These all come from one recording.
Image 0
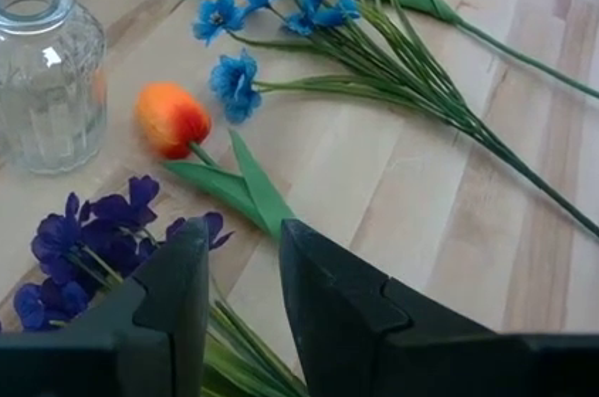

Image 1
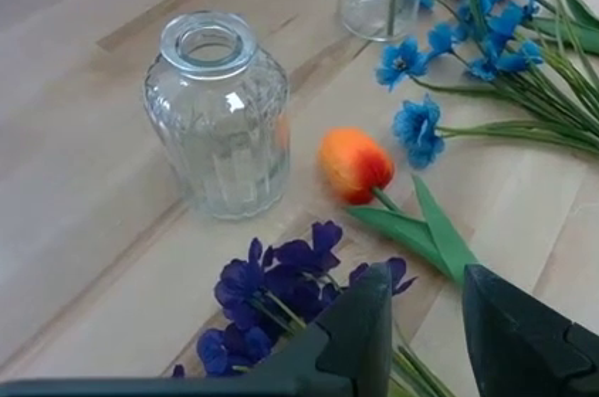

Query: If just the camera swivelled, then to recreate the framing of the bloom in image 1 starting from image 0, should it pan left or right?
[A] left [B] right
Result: A
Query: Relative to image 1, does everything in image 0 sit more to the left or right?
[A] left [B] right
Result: A
